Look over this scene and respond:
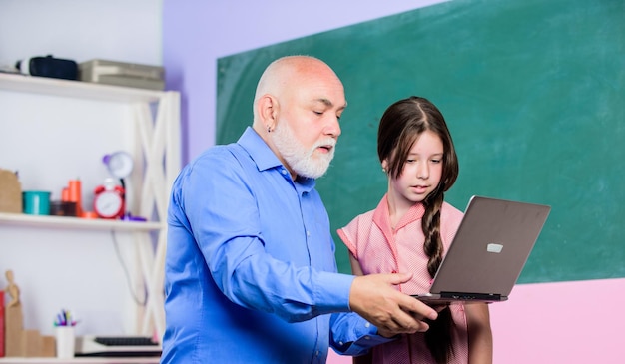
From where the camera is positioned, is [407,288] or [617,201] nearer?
[407,288]

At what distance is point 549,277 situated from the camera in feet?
10.4

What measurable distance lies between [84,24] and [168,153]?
77cm

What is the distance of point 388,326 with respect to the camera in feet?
5.97

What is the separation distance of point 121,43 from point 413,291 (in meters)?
2.99

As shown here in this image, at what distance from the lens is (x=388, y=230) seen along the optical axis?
241cm

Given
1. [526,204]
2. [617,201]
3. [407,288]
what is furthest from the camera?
[617,201]

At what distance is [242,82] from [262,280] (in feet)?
8.98

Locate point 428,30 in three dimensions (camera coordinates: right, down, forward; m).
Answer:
(0.42, -0.55, 3.65)

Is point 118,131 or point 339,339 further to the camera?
point 118,131

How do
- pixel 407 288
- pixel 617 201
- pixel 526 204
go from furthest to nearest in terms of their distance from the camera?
1. pixel 617 201
2. pixel 407 288
3. pixel 526 204

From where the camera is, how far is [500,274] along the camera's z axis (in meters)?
2.04

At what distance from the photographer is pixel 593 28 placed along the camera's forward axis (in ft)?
10.2

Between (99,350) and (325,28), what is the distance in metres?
1.71

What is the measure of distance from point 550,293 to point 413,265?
38.2 inches

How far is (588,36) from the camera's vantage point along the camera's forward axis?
10.2 feet

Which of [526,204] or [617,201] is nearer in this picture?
[526,204]

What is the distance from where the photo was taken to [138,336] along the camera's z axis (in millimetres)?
4488

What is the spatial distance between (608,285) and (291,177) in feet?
4.18

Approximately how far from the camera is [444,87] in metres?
3.56

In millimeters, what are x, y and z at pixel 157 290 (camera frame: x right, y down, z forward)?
(-711, 498, 4578)

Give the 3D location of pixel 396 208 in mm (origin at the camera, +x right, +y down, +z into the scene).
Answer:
(207, 66, 2451)

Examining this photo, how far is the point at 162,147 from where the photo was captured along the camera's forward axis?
4.71m
